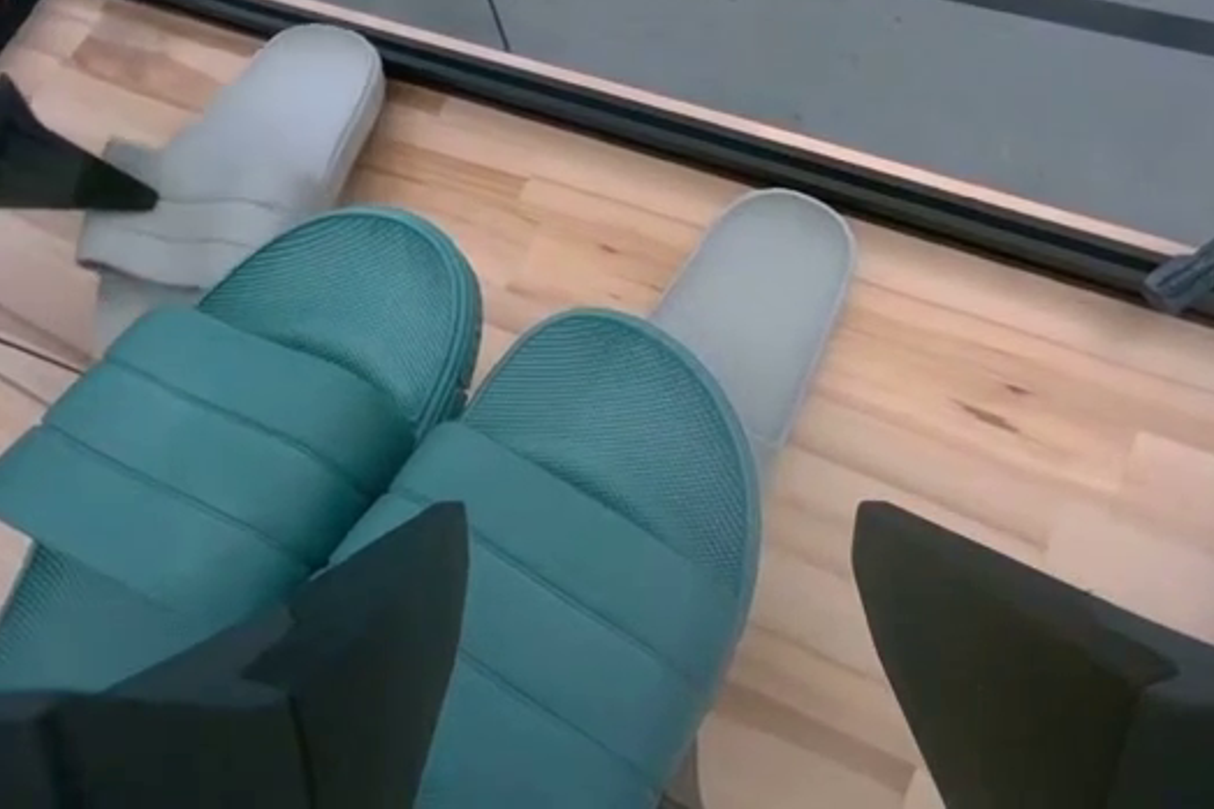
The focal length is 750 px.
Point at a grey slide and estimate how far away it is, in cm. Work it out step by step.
Pixel: (754, 300)
Edge pixels: (670, 288), (819, 357)
Apparent span = sqrt((819 - 670)^2 + (357 - 288)^2) = 164 px
True span ≈ 8.3 cm
Depth = focal length * true span / apparent span = 750 * 8.3 / 164 = 38.0 cm
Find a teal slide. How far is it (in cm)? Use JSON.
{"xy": [202, 464], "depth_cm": 19.2}
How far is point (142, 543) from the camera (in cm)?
18.6
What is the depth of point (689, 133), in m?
0.430
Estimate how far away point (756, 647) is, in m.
0.353
